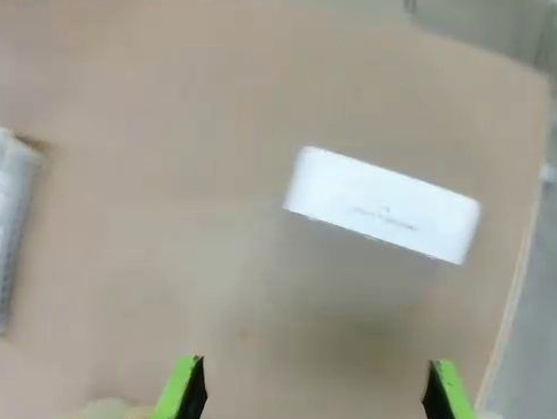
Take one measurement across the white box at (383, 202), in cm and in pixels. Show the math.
True size ≈ 4.8 cm
Opposite edges: (372, 238), (393, 171)
Size in the image = √((393 − 372)² + (238 − 171)²) = 70 px
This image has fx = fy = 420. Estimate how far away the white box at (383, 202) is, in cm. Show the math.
Depth = focal length × true size ÷ size in the image = 420 × 4.8 ÷ 70 = 28.8 cm
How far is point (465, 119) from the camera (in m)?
0.343
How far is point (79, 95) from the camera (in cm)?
37.7
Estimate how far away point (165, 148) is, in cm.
36.4
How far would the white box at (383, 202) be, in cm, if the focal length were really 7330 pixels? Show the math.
Depth = focal length × true size ÷ size in the image = 7330 × 4.8 ÷ 70 = 502.6 cm
